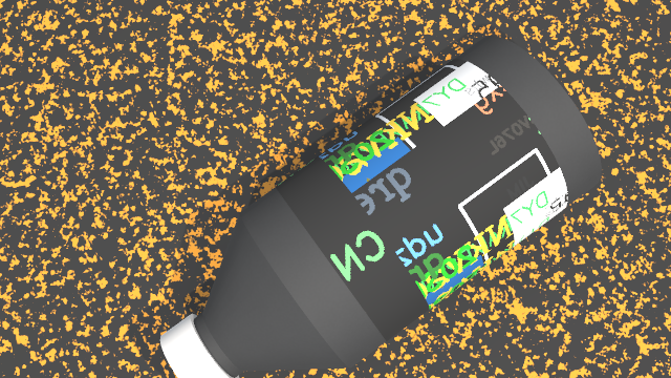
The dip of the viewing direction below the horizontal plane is 83 degrees.
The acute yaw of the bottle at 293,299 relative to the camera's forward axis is 58 degrees.
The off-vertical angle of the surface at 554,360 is 90 degrees.
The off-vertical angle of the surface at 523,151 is 77 degrees.
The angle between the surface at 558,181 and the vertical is 47 degrees.
